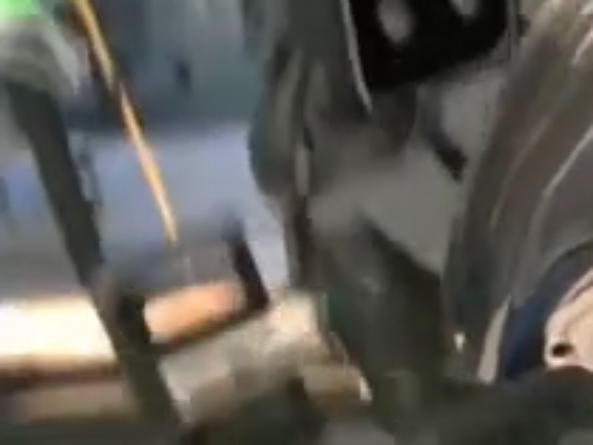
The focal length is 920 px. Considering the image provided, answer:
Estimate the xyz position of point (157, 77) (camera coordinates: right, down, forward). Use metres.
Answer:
(-0.469, -0.513, 3.604)

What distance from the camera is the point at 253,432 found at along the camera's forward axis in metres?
0.606

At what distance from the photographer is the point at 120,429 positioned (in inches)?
25.18

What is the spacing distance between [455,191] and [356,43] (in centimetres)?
4.0

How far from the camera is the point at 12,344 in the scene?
29.37 inches

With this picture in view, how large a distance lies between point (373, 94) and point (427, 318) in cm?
5.5

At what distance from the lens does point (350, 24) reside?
0.208 meters

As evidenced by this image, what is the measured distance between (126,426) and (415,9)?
0.486 m

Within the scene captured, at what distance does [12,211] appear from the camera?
10.609ft

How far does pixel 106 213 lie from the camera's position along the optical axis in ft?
10.288

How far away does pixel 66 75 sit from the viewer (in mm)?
2062

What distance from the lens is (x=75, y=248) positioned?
8.115 feet

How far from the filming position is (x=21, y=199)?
327.5 centimetres

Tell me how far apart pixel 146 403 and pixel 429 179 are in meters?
0.487

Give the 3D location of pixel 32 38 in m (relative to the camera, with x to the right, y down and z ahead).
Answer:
(-0.509, -0.366, 2.092)

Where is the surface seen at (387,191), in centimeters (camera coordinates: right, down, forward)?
(2.0, -0.7, 19.9)
